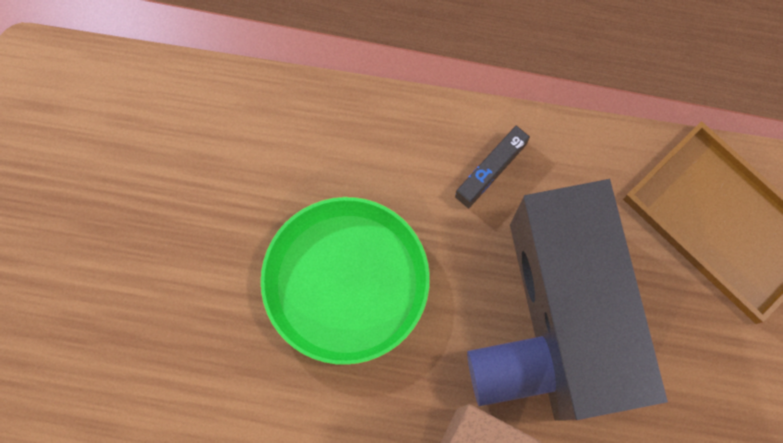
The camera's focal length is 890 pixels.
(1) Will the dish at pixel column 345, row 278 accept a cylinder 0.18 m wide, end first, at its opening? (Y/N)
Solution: N
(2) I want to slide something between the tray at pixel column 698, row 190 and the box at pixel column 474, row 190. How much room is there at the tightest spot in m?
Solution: 0.07 m
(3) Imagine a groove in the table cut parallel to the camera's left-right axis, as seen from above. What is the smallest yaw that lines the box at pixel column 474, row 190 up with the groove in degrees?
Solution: 48°
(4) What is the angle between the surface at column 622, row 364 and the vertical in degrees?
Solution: 90°
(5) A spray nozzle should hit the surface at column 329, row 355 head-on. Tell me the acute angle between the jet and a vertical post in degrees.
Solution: 67°
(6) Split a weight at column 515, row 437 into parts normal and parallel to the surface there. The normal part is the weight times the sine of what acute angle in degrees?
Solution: 89°
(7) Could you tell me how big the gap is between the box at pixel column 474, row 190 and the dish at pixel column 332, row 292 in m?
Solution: 0.03 m
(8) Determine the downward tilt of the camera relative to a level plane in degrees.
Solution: 77°
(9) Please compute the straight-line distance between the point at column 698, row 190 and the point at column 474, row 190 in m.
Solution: 0.14 m
